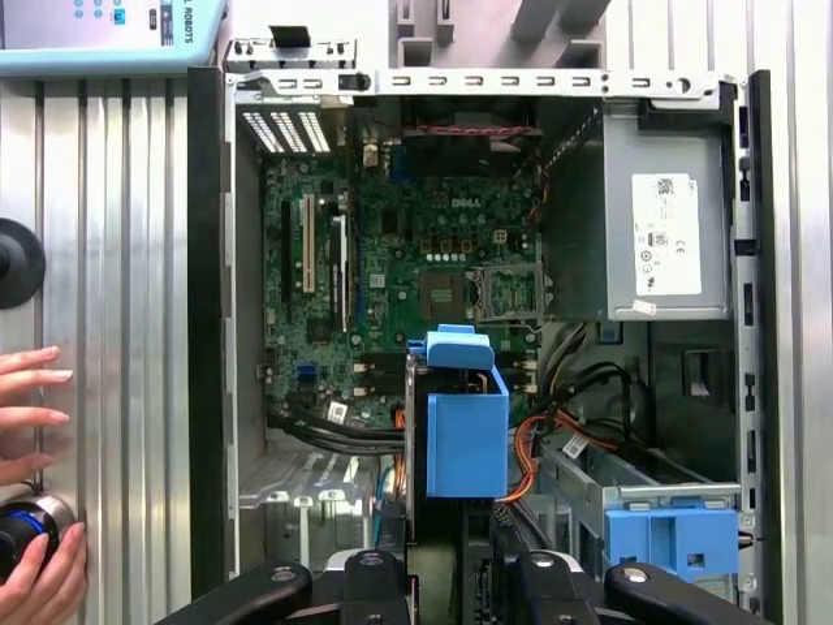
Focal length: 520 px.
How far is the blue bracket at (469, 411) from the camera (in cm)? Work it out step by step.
Physical size ≈ 2.1 cm
Endpoints: (427, 416), (508, 407)
Size in pixels = √((508 − 427)² + (416 − 407)²) = 81 px
Depth = focal length × physical size ÷ size in pixels = 520 × 2.1 ÷ 81 = 13.5 cm
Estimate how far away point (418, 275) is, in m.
0.463
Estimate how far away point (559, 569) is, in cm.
10.8
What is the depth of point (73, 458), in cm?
46.8
